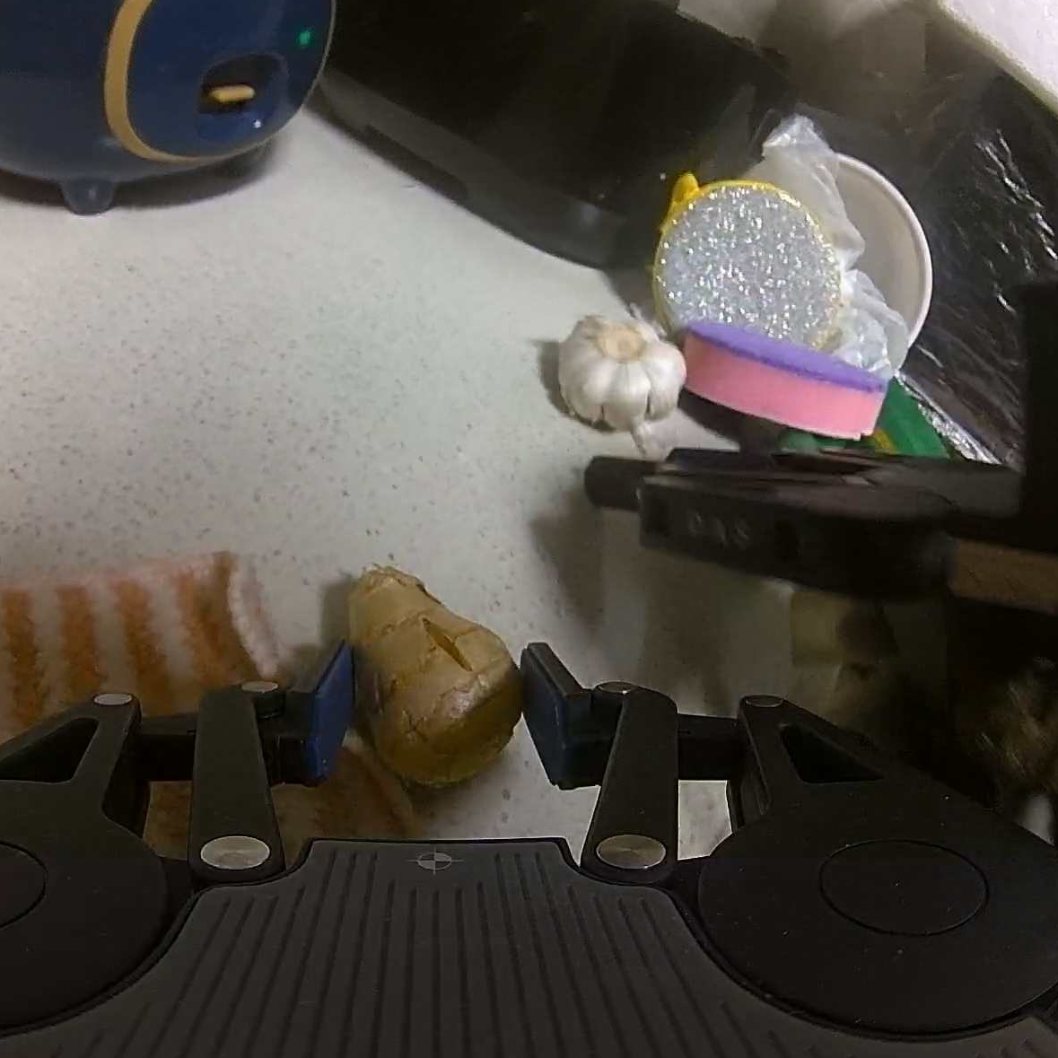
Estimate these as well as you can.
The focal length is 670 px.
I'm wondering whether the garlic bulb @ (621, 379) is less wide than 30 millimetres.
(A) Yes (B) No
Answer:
(B)
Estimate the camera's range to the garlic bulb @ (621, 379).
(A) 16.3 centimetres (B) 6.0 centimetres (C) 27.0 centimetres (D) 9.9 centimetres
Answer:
(C)
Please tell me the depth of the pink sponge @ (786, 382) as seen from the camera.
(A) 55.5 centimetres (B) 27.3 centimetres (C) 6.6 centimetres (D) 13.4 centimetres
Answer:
(B)
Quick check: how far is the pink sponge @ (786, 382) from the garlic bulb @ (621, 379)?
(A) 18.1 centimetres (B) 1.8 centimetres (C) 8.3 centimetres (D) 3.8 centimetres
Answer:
(C)
